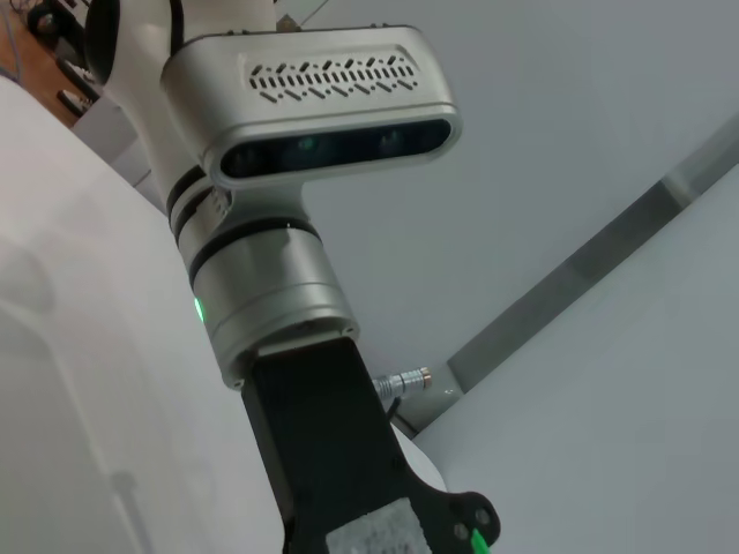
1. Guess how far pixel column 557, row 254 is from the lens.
It's roughly 92.3 cm from the lens.
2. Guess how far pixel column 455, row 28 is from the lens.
It's roughly 75.2 cm from the lens.
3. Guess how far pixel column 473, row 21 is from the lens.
It's roughly 75.3 cm from the lens.
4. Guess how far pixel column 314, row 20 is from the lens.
It's roughly 73.4 cm from the lens.
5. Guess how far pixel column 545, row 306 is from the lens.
It's roughly 93.5 cm from the lens.
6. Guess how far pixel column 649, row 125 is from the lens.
It's roughly 86.0 cm from the lens.
